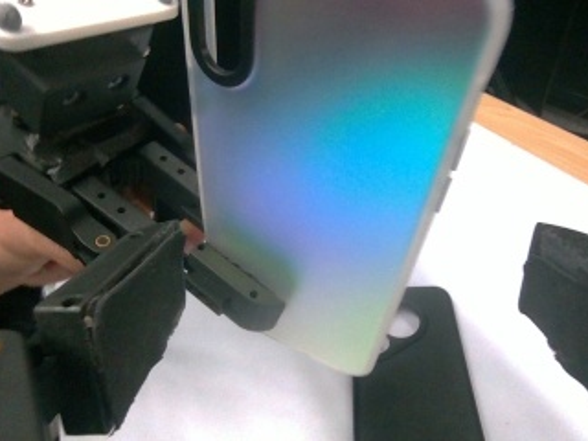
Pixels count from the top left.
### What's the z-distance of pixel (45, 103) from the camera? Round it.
~14 cm.

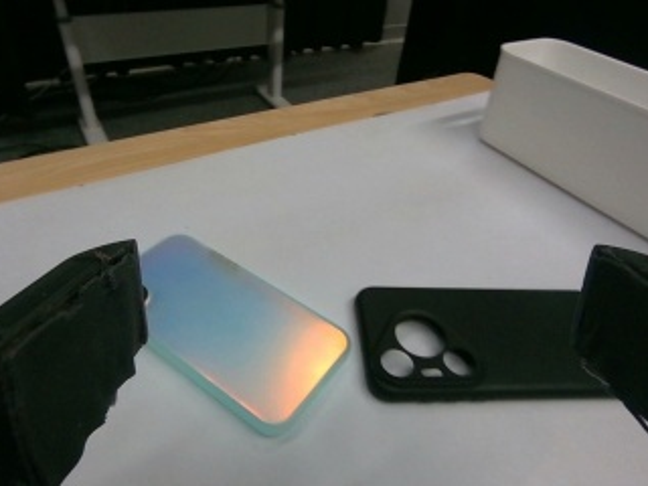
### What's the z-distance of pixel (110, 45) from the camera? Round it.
~147 cm.

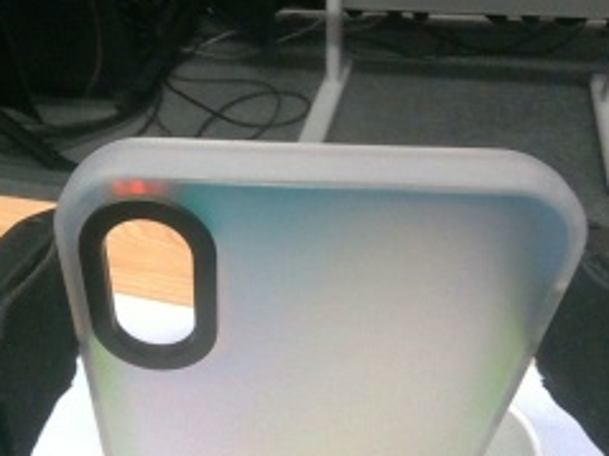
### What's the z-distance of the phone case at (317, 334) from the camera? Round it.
~8 cm.

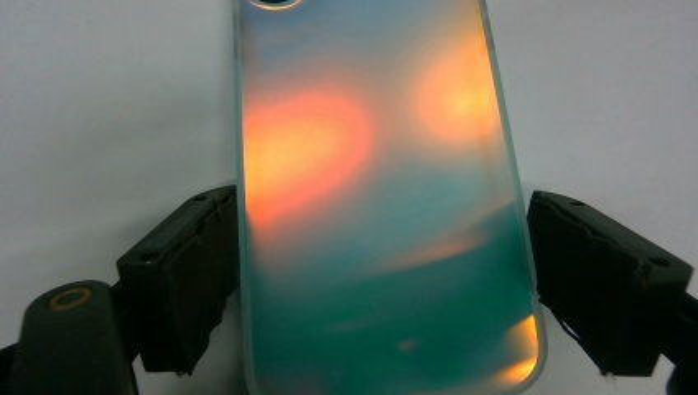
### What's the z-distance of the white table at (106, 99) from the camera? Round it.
~11 cm.

